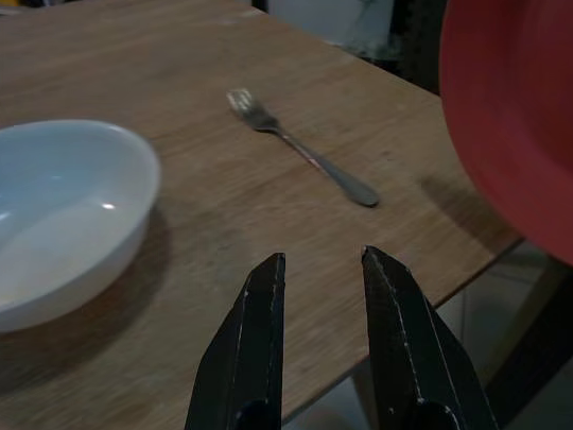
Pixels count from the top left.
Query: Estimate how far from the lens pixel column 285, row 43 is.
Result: 49.6 cm.
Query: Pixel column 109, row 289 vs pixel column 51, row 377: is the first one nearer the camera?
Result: No.
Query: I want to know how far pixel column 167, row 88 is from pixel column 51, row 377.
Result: 29.0 cm.
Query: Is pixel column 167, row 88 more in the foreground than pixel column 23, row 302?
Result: No.
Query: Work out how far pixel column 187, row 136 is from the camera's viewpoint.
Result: 35.3 cm.
